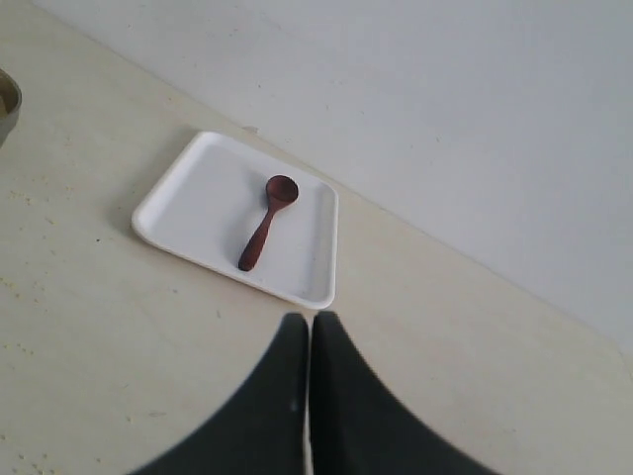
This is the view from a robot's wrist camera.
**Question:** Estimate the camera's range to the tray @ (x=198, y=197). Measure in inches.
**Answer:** Around 20.1 in.

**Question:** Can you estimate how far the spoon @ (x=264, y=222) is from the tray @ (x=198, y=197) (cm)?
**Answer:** Around 7.3 cm.

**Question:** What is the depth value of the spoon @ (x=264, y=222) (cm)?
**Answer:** Around 51.4 cm.

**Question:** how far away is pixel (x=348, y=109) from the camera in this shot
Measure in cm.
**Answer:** Around 65.1 cm.

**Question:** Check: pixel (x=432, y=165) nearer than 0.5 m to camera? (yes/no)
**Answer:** No.

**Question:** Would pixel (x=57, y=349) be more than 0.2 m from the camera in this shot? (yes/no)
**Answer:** Yes.

